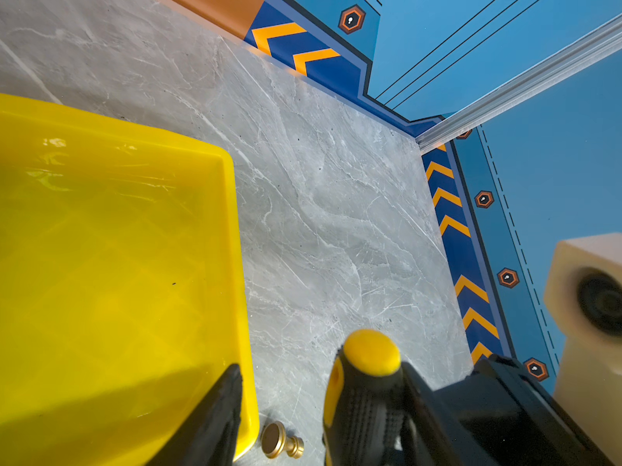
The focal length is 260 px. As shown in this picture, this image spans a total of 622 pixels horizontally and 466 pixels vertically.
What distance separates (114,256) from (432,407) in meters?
0.267

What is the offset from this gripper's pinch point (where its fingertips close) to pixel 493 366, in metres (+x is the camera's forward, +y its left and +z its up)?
(0.030, -0.086, -0.011)

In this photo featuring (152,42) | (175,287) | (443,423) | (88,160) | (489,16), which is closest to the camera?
(443,423)

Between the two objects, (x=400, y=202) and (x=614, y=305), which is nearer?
(x=614, y=305)

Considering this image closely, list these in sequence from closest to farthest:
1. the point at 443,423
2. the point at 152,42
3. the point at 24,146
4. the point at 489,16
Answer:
the point at 443,423, the point at 24,146, the point at 152,42, the point at 489,16

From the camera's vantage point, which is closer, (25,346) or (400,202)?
(25,346)

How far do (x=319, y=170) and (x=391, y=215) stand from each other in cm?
20.5

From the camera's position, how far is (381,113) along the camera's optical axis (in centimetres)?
67.7

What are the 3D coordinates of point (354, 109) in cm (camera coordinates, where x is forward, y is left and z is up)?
(57.5, -9.7, 25.8)

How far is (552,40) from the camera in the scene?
20.61 inches

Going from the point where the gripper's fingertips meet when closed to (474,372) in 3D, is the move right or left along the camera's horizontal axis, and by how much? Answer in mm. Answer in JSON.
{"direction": "right", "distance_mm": 81}

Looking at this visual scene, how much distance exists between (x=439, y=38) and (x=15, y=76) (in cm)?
60.5

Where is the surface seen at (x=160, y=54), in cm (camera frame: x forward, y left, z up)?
(32.0, 18.1, 20.3)

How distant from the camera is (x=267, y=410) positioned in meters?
0.293

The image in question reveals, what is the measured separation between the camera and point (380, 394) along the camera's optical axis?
3.03 inches

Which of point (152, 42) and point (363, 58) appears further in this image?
point (363, 58)

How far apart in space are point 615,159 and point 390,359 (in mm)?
751

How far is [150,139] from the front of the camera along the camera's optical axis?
214 mm

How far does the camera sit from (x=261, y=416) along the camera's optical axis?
0.287 meters

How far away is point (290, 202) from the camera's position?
389mm

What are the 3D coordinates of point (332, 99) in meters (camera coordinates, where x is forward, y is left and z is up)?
(0.529, -0.045, 0.254)

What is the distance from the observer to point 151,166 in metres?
0.242

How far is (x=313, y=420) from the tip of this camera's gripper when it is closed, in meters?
0.283

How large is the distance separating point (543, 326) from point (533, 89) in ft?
1.704

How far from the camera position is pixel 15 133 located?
7.09 inches

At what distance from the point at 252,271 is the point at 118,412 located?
0.532ft

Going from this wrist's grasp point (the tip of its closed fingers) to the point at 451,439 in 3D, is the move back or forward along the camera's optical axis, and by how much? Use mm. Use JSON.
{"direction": "back", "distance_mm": 34}
